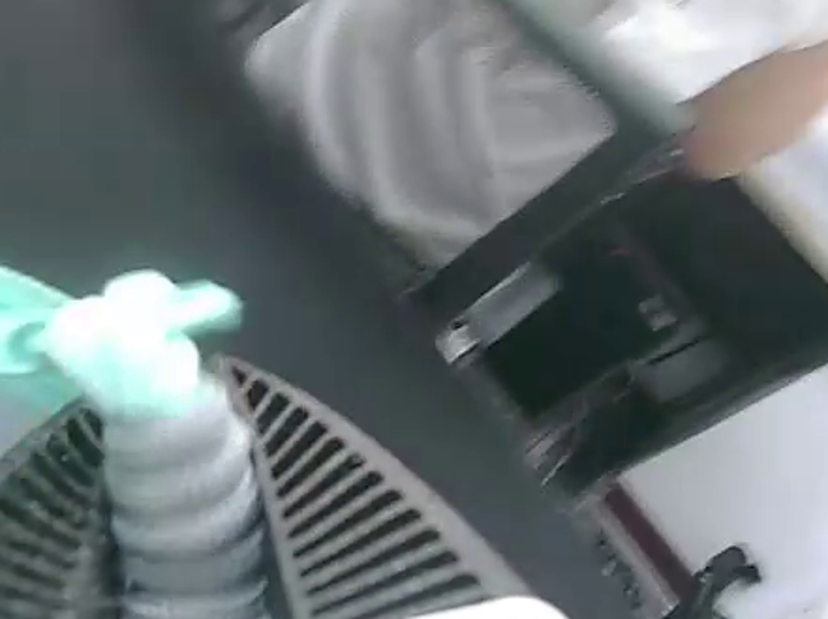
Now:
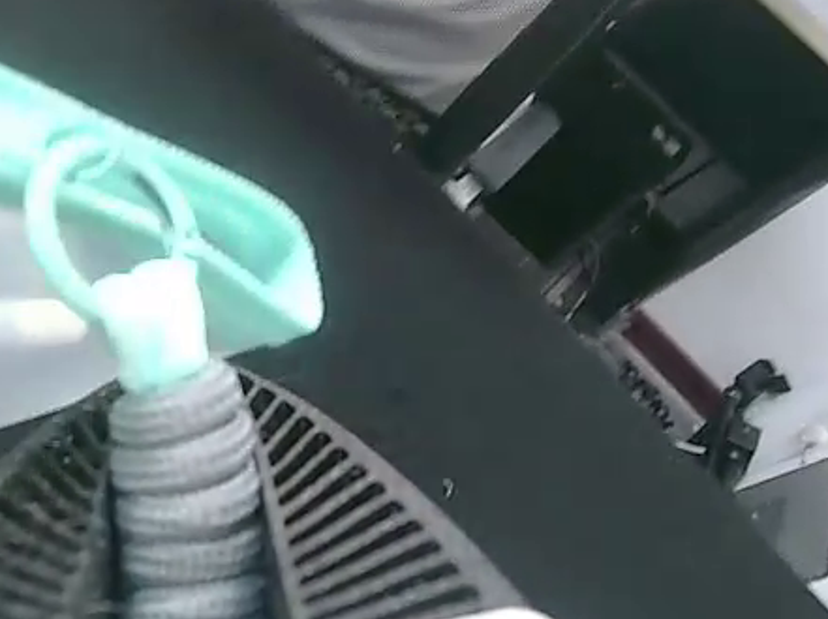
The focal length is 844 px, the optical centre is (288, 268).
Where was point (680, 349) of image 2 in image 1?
[655, 524]
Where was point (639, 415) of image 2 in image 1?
[609, 590]
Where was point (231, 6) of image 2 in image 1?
[265, 143]
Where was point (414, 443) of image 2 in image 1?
hidden
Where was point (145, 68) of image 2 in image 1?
[180, 189]
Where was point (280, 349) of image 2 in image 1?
hidden
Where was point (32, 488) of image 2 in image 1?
on the gripper
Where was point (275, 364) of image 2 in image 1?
hidden
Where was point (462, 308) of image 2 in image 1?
[448, 454]
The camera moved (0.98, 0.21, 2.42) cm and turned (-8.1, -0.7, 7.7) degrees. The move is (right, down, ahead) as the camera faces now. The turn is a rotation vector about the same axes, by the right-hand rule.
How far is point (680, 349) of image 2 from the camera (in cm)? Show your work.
Same point in image 1: (655, 524)
Lens distortion: small
Corrected for the turn = (655, 524) rotated by (8.1, 0.7, -7.7) degrees = (679, 349)
Parallax in x = 679 - 680 = -1 px, too small to triangulate
Estimated depth ≈ 173.7 cm
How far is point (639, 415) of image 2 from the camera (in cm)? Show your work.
Same point in image 1: (609, 590)
Lens distortion: small
Corrected for the turn = (609, 590) rotated by (8.1, 0.7, -7.7) degrees = (639, 417)
Parallax in y = 417 - 415 = 2 px, too small to triangulate
Estimated depth ≈ 48.9 cm
